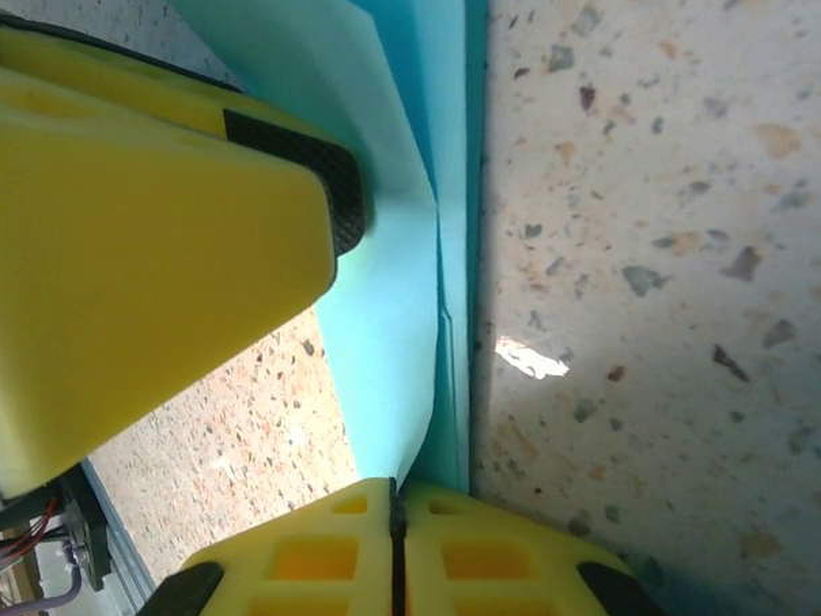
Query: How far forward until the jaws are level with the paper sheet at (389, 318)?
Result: 0.9cm
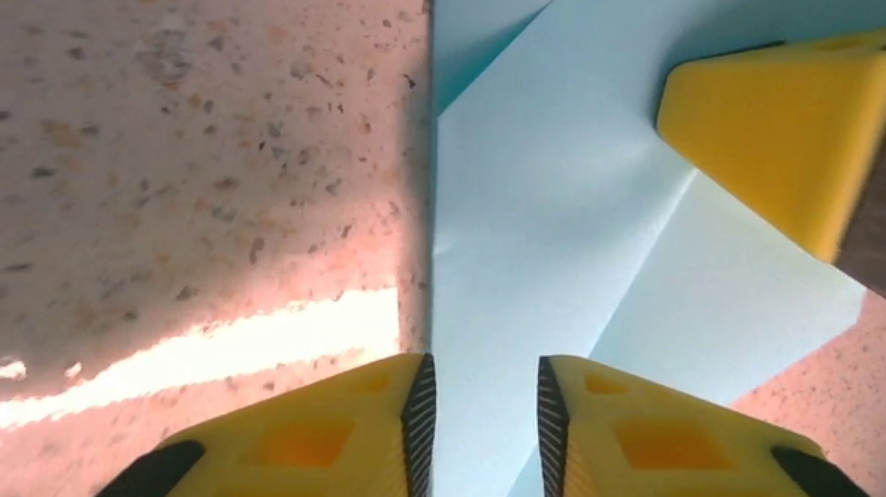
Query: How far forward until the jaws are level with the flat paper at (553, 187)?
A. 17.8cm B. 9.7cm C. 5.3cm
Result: C
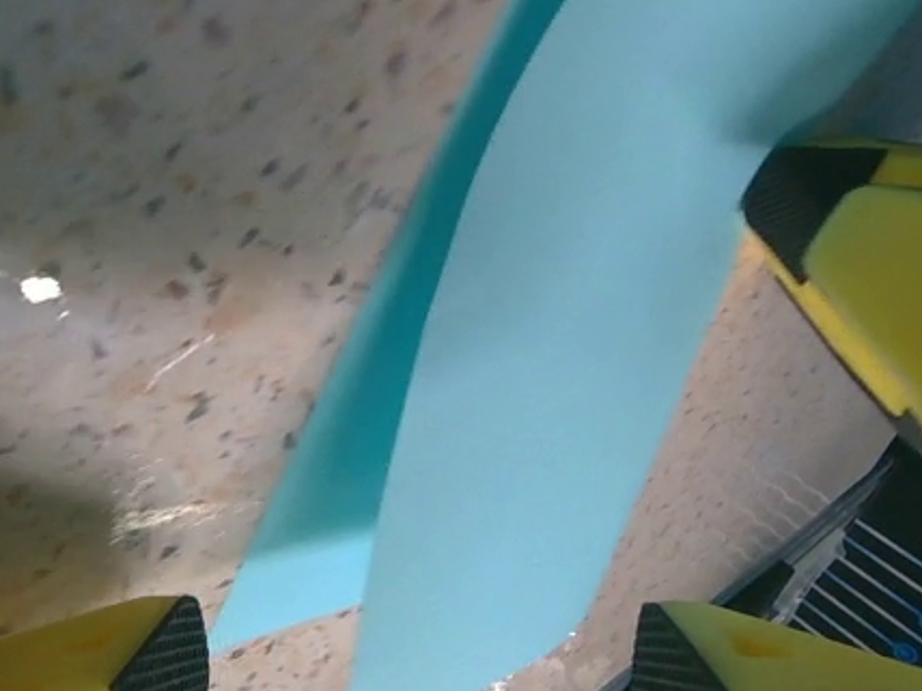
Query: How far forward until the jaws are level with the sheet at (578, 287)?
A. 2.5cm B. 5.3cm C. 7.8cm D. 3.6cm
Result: B
